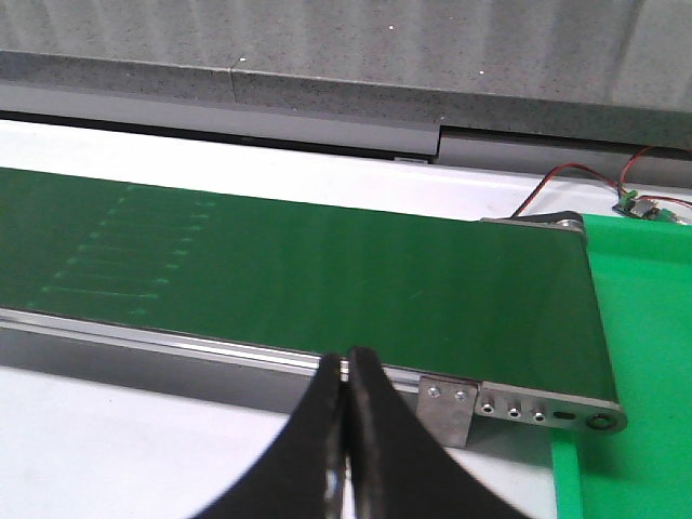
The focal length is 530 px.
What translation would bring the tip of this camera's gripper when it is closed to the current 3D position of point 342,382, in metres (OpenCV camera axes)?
(-0.003, -0.007, -0.019)

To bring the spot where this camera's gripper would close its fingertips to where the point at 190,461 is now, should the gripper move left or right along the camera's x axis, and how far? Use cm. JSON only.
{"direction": "left", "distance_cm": 9.9}

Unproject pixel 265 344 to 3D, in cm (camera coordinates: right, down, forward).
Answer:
(-4.8, 6.0, 32.9)

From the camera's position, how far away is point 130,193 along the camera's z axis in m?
0.44

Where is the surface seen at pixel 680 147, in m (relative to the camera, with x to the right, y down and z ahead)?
(0.322, -0.095, 0.512)

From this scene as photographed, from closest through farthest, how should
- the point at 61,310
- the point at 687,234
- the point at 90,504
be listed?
1. the point at 90,504
2. the point at 61,310
3. the point at 687,234

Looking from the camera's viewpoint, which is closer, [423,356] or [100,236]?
[423,356]

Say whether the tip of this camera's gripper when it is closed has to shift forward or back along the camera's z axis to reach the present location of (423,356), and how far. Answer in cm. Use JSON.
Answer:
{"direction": "forward", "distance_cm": 20.4}

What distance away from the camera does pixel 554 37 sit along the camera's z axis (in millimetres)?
623

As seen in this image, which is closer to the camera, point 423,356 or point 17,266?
point 423,356

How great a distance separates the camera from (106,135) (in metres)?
0.64

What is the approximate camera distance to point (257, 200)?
17.06 inches

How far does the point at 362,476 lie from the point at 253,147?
57.2cm

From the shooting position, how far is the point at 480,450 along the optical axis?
1.139 feet

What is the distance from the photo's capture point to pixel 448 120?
1.773 ft

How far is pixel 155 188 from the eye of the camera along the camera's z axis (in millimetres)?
447

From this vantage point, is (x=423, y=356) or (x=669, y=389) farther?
(x=669, y=389)

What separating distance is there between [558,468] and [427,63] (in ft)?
1.37

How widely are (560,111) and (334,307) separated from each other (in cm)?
31.6

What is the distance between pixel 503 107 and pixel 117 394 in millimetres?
420

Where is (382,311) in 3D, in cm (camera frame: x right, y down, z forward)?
(2.6, 4.2, 34.7)

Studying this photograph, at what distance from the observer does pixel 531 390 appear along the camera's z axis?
0.987 ft

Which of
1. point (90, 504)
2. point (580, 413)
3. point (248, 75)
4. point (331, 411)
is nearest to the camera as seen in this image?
point (331, 411)

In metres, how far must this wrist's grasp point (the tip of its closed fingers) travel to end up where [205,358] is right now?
0.24

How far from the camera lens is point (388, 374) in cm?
31.7

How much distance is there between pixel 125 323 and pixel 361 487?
29.3 cm

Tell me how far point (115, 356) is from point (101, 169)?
0.28 m
